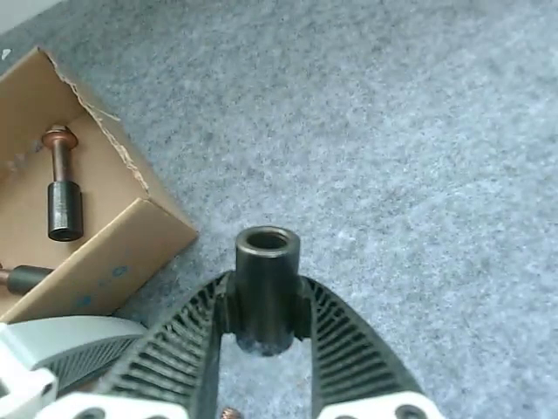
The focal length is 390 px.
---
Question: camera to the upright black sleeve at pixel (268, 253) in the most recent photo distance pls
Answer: 0.101 m

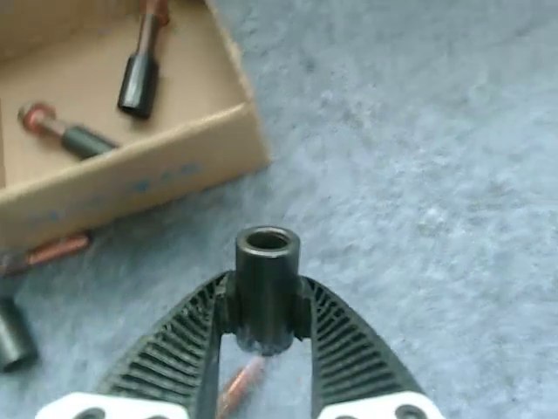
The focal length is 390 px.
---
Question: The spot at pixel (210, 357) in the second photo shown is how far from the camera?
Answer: 0.093 m

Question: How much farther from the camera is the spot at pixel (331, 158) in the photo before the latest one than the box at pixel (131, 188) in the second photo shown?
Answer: 0.028 m

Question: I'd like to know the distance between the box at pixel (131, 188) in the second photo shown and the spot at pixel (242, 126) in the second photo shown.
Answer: 0.062 m

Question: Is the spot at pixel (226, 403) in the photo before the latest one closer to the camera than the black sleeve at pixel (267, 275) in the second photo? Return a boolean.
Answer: false

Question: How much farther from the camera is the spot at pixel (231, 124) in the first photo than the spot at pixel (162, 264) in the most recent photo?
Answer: 0.045 m

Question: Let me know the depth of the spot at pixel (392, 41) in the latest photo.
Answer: 0.221 m

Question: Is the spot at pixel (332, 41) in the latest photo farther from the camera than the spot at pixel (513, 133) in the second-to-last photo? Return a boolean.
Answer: true

